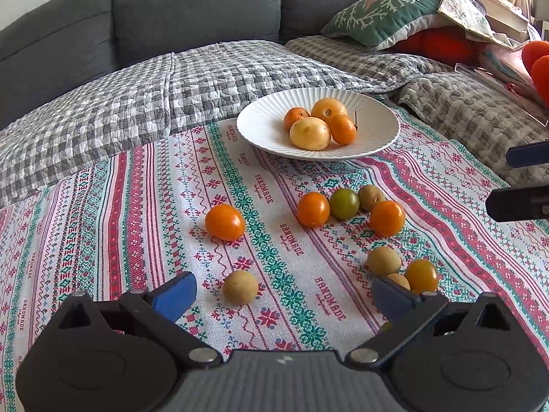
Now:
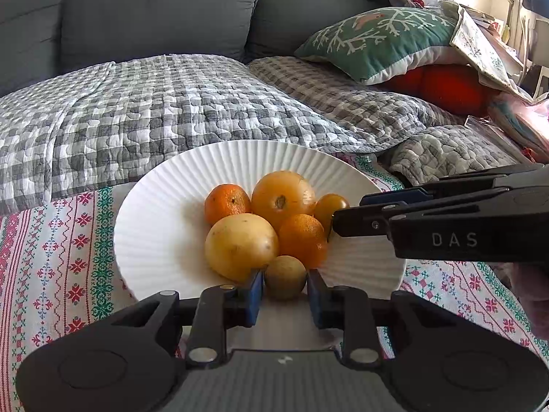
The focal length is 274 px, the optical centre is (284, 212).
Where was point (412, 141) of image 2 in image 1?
[411, 83]
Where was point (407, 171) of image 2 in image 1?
[408, 101]
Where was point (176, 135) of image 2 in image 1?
[255, 89]
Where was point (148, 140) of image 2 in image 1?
[237, 93]
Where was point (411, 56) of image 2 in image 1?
[408, 25]
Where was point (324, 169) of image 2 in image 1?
[351, 99]
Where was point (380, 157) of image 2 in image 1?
[391, 97]
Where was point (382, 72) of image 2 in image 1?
[388, 39]
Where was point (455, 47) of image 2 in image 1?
[442, 13]
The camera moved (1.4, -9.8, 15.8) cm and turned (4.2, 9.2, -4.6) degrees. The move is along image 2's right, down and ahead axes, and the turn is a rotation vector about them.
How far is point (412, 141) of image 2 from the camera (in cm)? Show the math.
Match in image 1: (411, 83)
Lens distortion: too large to triangulate
Depth by eye ≈ 32.2 cm
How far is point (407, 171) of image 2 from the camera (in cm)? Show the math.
Match in image 1: (408, 101)
Lens distortion: too large to triangulate
Depth by eye ≈ 30.1 cm
